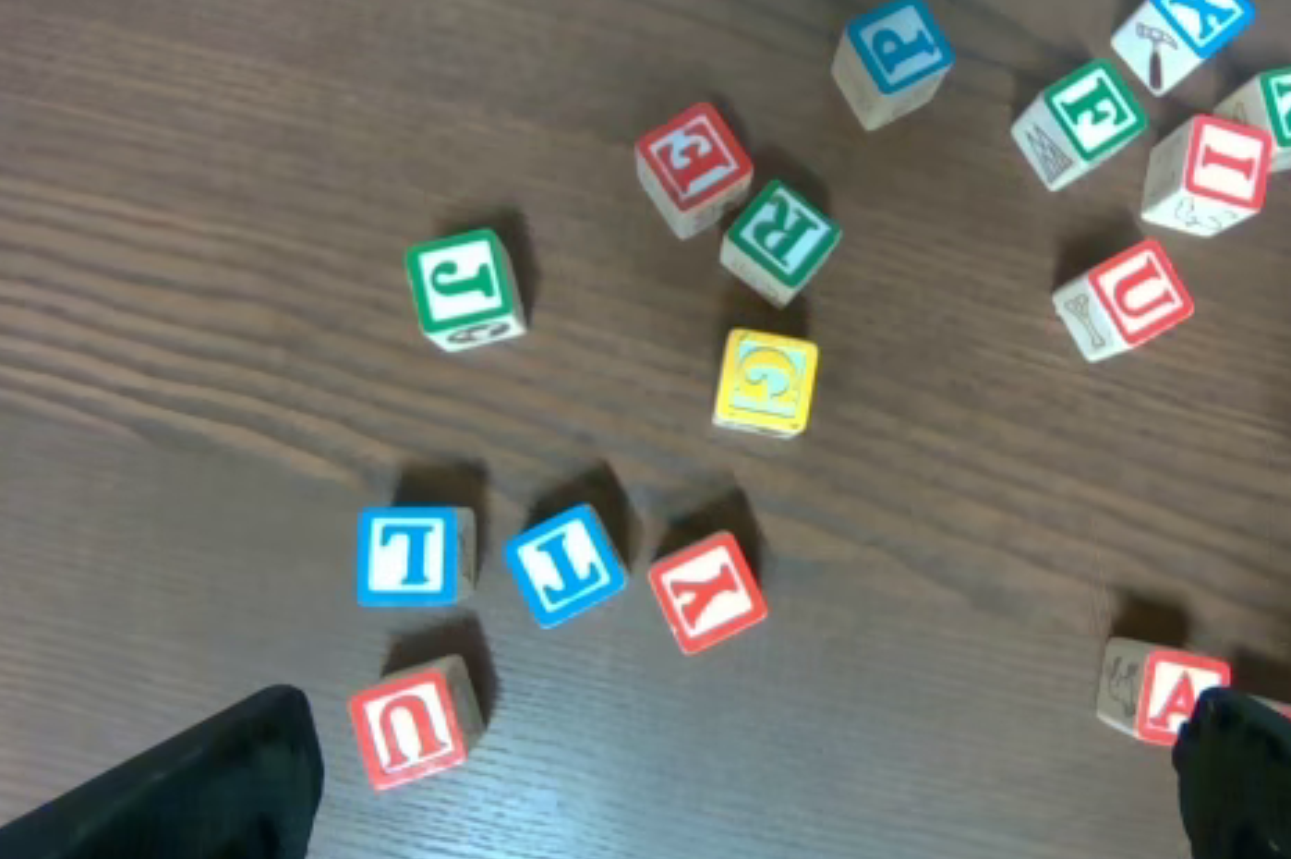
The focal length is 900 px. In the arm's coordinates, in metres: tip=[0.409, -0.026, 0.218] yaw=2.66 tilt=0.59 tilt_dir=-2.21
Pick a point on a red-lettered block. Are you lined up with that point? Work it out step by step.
Red-lettered block: pixel (707, 588)
Spot straight below the gripper: (675, 605)
Gap right in the picture ≈ 0.010 m
Gap up in the picture ≈ 0.005 m
Picture right, in the arm's axes = (cos(yaw), sin(yaw)) = (cos(2.66), sin(2.66)) = (-0.886, 0.463)
Picture up, in the arm's axes = (-sin(yaw), cos(yaw)) = (-0.463, -0.886)
Move = gap right × picture right + gap up × picture up = 0.010 × (-0.886, 0.463) + 0.005 × (-0.463, -0.886) = (-0.011, 0.000) m
New position = tip + move = (0.409, -0.026) + (-0.011, 0.000) = (0.398, -0.026) m
Distance to move = √((-0.011)² + 0.000²) = 0.011 m
Lined up (within 0.02 m)? 0.011 < 0.02, so yes
